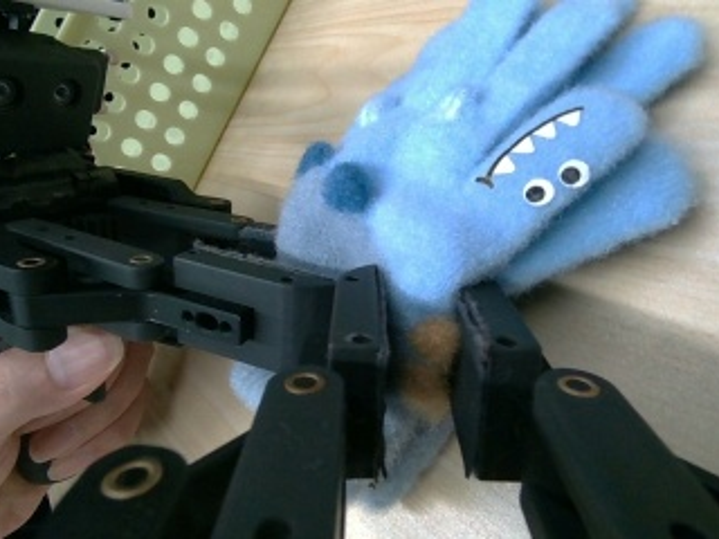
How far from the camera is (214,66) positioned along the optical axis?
246mm

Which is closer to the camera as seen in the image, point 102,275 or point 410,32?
point 102,275

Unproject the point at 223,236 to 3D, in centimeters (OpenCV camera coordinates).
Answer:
(-4.3, -1.0, 15.5)

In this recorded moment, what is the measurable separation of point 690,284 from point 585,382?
4.2cm

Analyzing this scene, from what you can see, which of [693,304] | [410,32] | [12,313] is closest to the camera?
[693,304]

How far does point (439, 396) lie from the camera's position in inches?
3.60

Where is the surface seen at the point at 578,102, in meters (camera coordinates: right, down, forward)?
(0.042, -0.032, 0.093)

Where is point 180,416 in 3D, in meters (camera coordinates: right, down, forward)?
(-0.072, 0.059, 0.196)

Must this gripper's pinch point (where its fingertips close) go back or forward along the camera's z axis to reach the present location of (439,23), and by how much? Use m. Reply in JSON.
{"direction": "forward", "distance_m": 0.055}

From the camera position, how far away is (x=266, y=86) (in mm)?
247

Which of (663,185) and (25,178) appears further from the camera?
(25,178)

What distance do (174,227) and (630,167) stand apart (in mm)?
128

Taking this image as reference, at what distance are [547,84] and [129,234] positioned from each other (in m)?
0.132

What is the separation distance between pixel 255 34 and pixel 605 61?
197 mm

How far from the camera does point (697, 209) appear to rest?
93mm

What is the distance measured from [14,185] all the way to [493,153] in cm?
13.9

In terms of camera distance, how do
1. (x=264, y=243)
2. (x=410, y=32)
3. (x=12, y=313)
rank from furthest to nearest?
1. (x=410, y=32)
2. (x=264, y=243)
3. (x=12, y=313)

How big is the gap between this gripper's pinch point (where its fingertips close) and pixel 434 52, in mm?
66

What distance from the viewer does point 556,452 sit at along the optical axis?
0.055 m

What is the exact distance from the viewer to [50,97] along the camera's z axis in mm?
158

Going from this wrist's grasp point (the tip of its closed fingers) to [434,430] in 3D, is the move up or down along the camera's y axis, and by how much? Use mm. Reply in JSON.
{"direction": "down", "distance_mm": 25}

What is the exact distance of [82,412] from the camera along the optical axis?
16.9cm

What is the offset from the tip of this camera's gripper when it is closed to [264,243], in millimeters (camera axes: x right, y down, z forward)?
(-38, -14, 35)

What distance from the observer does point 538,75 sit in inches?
4.27

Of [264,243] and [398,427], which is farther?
[264,243]

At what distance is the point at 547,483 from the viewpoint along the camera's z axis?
0.064 metres

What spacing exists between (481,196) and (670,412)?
0.172 ft
